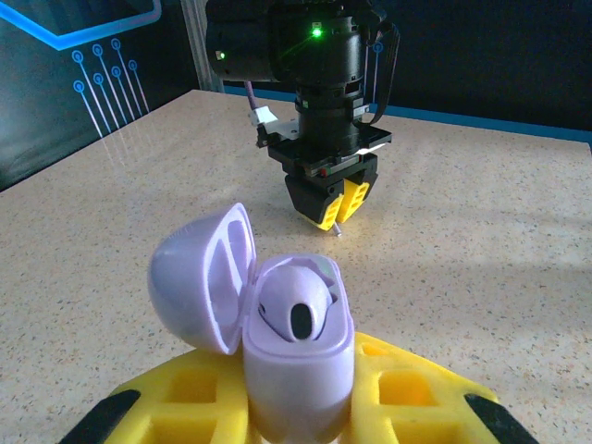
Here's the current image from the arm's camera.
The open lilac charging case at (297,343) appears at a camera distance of 0.058 m.
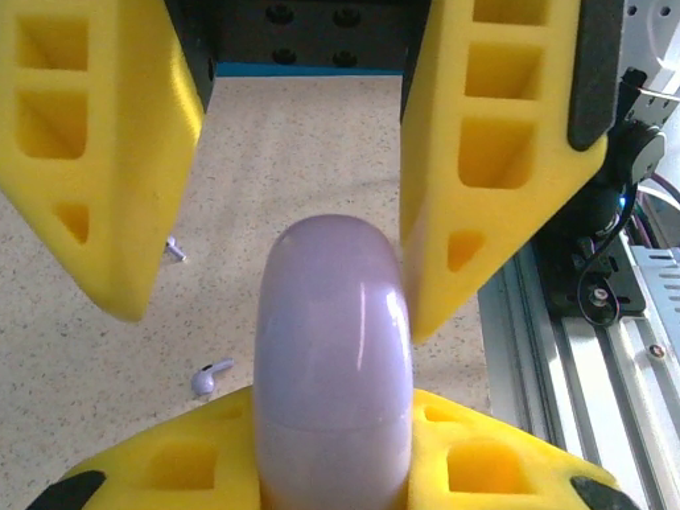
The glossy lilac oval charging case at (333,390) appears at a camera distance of 0.055 m.
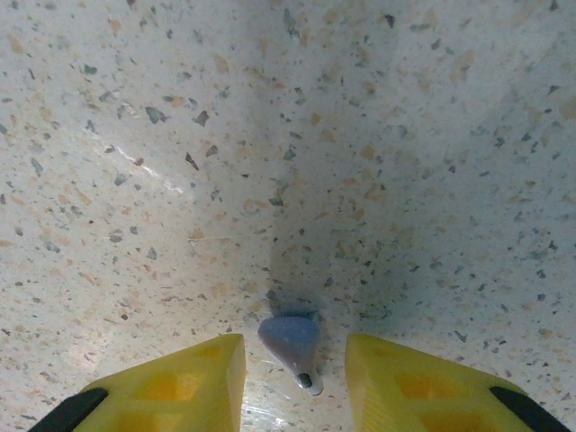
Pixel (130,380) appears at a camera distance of 0.066 m.
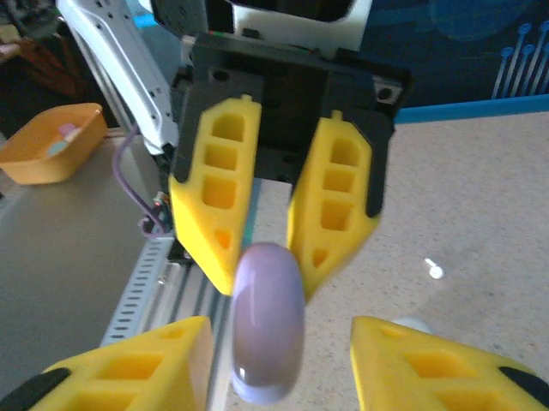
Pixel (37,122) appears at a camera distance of 0.787 m.
